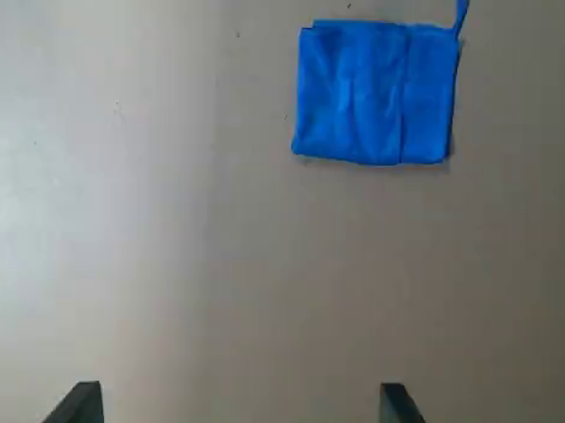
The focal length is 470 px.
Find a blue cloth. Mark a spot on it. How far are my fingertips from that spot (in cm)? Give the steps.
Where the fingertips would meet: pixel (244, 387), depth: about 15.6 cm
Blue cloth: pixel (374, 79), depth: about 49.9 cm
Ahead = object depth - fingertip depth = 49.9 - 15.6 = 34.3 cm
Right of the fingertips: about 12.0 cm
Down from the fingertips: about -20.9 cm
Distance = sqrt(ahead^2 + right^2 + down^2) = sqrt(34.3^2 + 12.0^2 + (-20.9)^2) = 41.9 cm
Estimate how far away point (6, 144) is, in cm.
54.1
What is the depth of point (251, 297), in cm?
57.8
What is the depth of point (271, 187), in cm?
54.4
